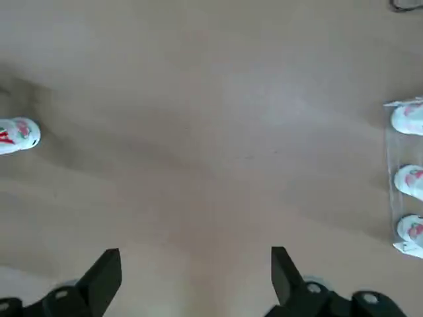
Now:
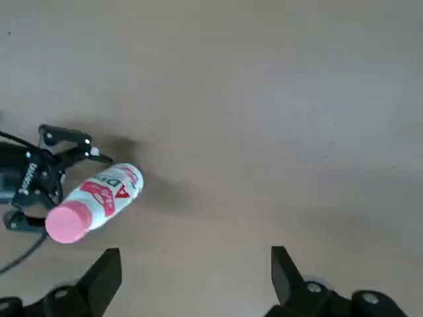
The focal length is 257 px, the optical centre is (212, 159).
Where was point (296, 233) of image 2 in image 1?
[160, 196]
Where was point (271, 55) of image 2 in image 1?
[154, 49]
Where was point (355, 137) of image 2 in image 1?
[215, 127]
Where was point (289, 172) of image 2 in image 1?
[159, 146]
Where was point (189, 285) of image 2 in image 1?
[72, 223]
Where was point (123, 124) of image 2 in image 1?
[28, 85]
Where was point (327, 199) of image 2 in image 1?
[187, 174]
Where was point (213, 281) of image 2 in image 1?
[91, 223]
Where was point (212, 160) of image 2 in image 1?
[98, 126]
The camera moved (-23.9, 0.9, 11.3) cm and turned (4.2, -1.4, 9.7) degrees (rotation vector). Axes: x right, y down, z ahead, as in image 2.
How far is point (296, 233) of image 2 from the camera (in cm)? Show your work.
Match in image 1: (160, 196)
Lens distortion: small
Without the rotation = (160, 196) rotated by (-4.2, 1.4, -9.7) degrees = (174, 223)
Shift in x = 174 − 296 = -122 px
Pixels from centre = 174 − 212 = -38 px
Depth = (focal length × move right − pixels from centre × move ahead) ÷ shift = (257 × (-23.9) − (-38) × 11.3) ÷ (-122) = (-6142.3 − (-429.4)) ÷ (-122) = -5712.9 ÷ (-122) = 46.8 cm
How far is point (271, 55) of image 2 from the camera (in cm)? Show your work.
Match in image 1: (154, 49)
Lens distortion: small
Without the rotation = (154, 49) rotated by (-4.2, 1.4, -9.7) degrees = (146, 81)
Shift in x = 146 − 271 = -125 px
Pixels from centre = 146 − 212 = -66 px
Depth = (focal length × move right − pixels from centre × move ahead) ÷ shift = (257 × (-23.9) − (-66) × 11.3) ÷ (-125) = (-6142.3 − (-745.8)) ÷ (-125) = -5396.5 ÷ (-125) = 43.2 cm
